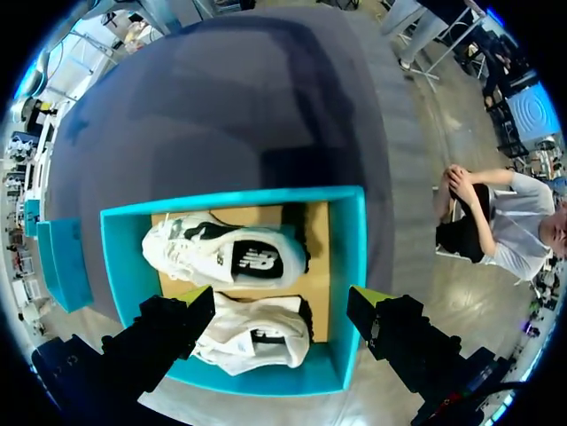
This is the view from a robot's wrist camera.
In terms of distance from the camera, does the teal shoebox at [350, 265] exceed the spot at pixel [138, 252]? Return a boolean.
false
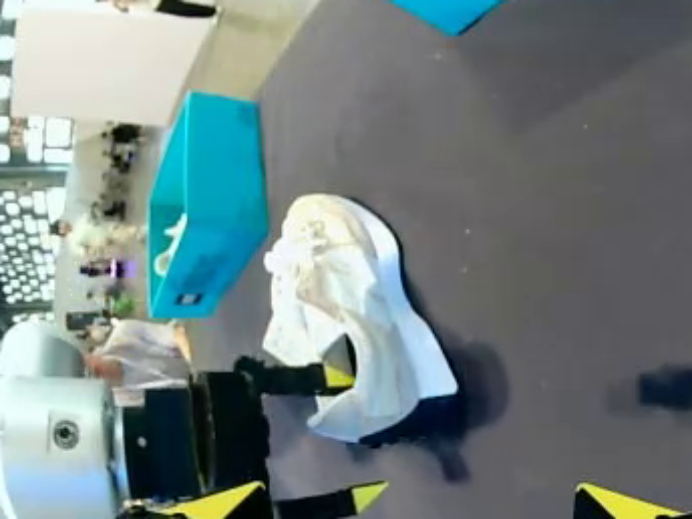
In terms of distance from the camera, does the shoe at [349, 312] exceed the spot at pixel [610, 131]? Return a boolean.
true
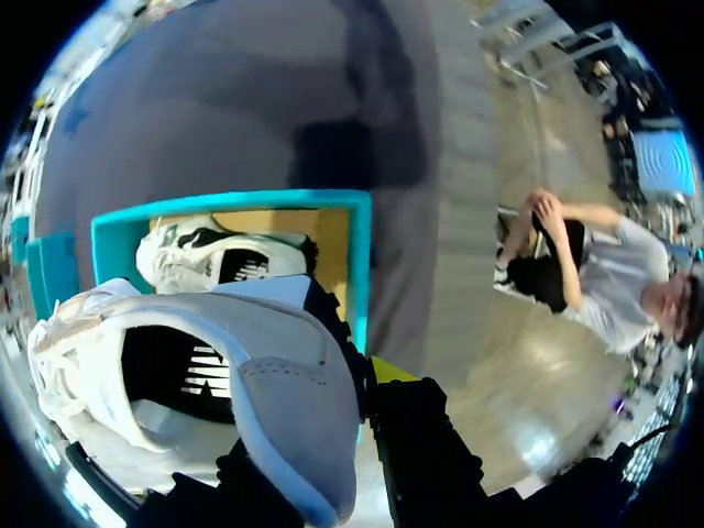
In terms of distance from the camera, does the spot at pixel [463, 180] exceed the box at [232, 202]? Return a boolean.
true
